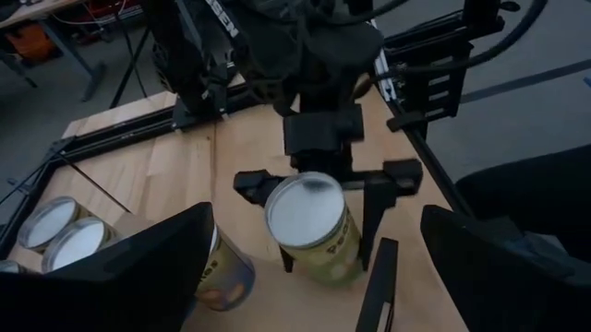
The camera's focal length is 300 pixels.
(1) The distance from the gripper fingertips to the can seen at (310, 224) is what? No need to be exact.
Solution: 13 cm.
